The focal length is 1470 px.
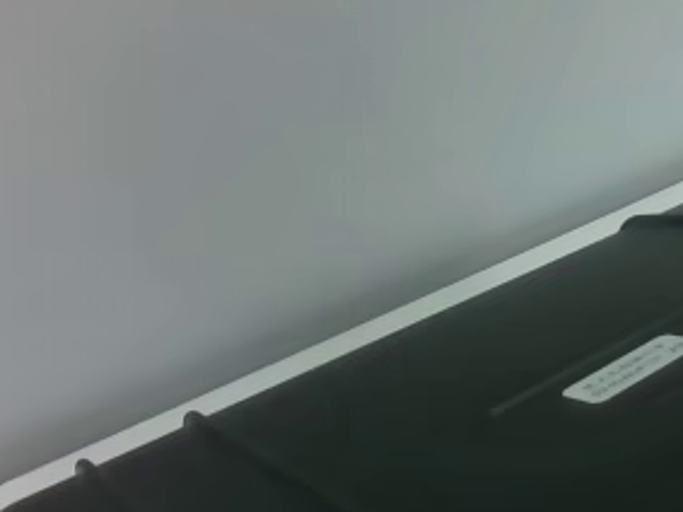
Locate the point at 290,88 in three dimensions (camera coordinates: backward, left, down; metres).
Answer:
(-0.450, 0.015, -0.050)

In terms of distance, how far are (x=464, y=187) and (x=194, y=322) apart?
0.347ft

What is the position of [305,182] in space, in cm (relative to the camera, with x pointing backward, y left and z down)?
(-47.8, 1.1, -2.3)

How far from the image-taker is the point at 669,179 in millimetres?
578

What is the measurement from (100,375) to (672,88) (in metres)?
0.231

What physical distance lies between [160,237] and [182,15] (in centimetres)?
7.8

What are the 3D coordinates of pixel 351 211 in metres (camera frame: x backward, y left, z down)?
(-0.499, -0.003, -0.015)

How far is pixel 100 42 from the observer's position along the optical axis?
0.406 metres

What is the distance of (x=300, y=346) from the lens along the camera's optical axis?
1.745ft

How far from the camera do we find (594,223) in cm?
56.5

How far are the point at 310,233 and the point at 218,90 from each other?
0.248ft

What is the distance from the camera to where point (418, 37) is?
1.524 feet

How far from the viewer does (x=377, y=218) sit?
50.8cm

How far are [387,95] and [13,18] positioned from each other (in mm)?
128

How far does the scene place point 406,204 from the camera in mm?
511

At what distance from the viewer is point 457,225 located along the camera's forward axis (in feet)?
1.747

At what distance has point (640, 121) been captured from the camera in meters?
0.547

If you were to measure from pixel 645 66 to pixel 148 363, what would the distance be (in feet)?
0.668
